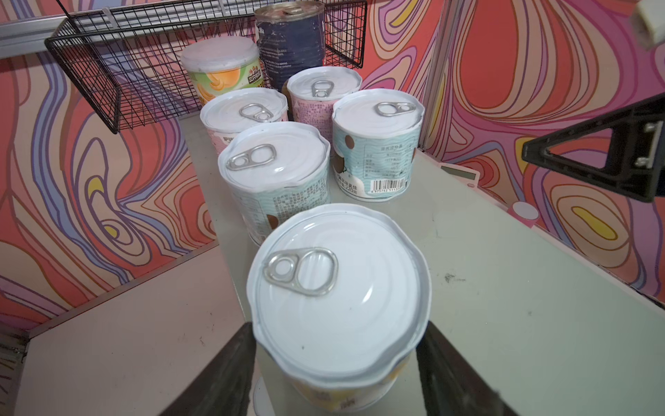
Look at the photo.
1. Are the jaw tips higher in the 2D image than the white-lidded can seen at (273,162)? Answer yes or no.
No
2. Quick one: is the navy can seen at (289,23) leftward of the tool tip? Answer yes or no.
Yes
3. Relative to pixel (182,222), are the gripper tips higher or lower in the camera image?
Lower
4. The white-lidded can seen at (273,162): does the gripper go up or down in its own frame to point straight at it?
Up
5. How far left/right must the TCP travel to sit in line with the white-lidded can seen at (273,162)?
3.9 cm left
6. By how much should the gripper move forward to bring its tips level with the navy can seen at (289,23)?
21.5 cm
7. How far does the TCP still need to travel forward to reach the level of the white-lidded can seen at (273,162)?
8.9 cm
